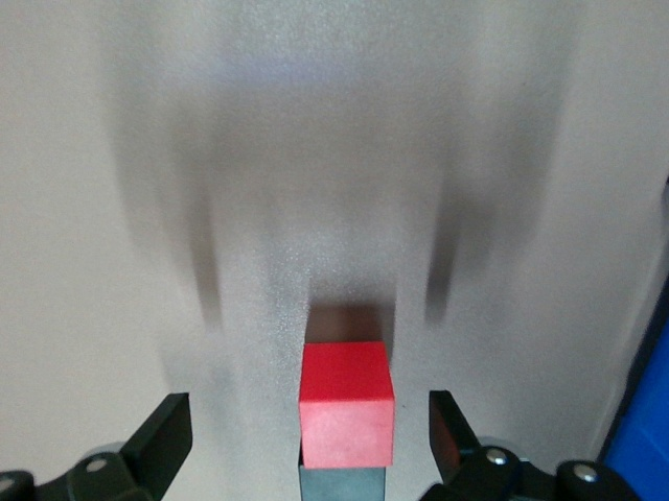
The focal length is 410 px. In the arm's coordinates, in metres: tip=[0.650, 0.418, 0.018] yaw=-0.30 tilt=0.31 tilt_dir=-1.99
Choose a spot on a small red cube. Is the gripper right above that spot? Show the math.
Small red cube: at (346, 414)
Spot straight below the gripper: (310, 399)
Gap right in the picture ≈ 0.015 m
Gap up in the picture ≈ 0.010 m, ignoring height (the point only appears below the landing spot because of the viewpoint)
Picture right, in the arm's axes = (cos(yaw), sin(yaw)) = (cos(-0.30), sin(-0.30)) = (0.955, -0.296)
Picture up, in the arm's axes = (-sin(yaw), cos(yaw)) = (0.296, 0.955)
Move = gap right × picture right + gap up × picture up = 0.015 × (0.955, -0.296) + 0.010 × (0.296, 0.955) = (0.017, 0.005) m
Goal = tip + move = (0.650, 0.418) + (0.017, 0.005) = (0.667, 0.423) m
Length of the move = √(0.017² + 0.005²) = 0.018 m
Lined up (within 0.02 m)? 0.018 < 0.02, so yes
